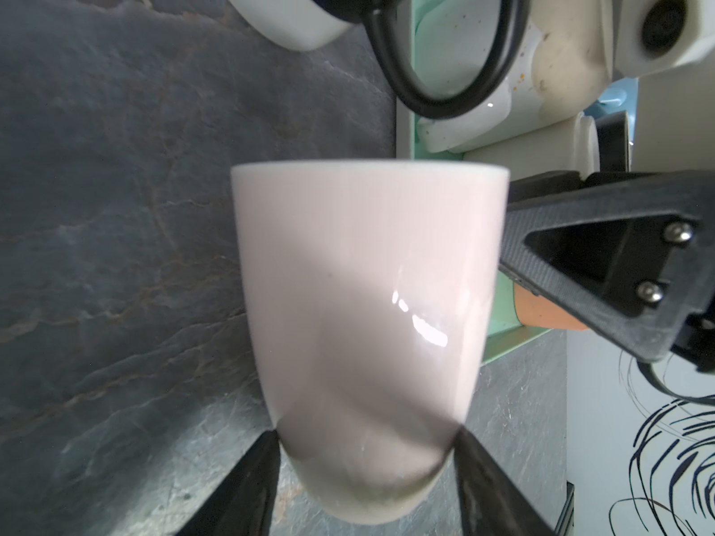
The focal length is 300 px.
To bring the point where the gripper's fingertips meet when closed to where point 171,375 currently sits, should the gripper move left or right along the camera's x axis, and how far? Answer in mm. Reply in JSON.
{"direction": "left", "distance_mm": 62}

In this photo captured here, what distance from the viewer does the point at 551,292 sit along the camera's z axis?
0.114m

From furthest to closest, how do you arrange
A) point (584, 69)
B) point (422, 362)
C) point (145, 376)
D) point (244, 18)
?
1. point (584, 69)
2. point (244, 18)
3. point (145, 376)
4. point (422, 362)

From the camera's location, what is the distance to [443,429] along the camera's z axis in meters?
0.081

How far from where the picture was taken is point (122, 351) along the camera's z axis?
0.293 ft

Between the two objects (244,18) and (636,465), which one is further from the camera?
(636,465)

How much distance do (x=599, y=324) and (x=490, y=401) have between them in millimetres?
209

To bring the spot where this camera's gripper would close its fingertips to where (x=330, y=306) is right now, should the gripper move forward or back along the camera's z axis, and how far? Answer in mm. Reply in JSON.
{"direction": "back", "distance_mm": 28}

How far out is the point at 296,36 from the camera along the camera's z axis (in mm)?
123

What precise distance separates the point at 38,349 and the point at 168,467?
4.9 cm

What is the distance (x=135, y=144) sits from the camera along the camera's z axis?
0.305 feet

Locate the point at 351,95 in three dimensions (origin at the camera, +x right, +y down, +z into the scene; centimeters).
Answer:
(-0.3, -8.5, 15.9)

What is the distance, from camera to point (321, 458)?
8.1cm

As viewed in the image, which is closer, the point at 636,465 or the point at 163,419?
the point at 163,419

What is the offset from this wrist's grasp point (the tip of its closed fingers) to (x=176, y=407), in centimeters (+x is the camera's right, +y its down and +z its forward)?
(-6.1, -1.0, 0.6)

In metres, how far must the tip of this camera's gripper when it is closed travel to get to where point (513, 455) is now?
0.336

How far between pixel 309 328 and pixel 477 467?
0.053 meters

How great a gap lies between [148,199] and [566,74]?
0.196m

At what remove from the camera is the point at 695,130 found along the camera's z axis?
0.394 feet

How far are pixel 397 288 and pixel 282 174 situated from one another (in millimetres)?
33

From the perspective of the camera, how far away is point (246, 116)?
11.8cm

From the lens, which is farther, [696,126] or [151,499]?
[696,126]

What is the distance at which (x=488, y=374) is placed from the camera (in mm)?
289

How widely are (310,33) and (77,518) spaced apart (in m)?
0.166

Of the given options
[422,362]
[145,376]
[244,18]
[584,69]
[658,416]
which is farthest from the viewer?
[658,416]

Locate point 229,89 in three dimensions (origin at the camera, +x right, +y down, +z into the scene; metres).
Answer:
(-0.048, -0.062, 0.114)

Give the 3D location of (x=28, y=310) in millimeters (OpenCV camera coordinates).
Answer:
(-82, 10, 77)
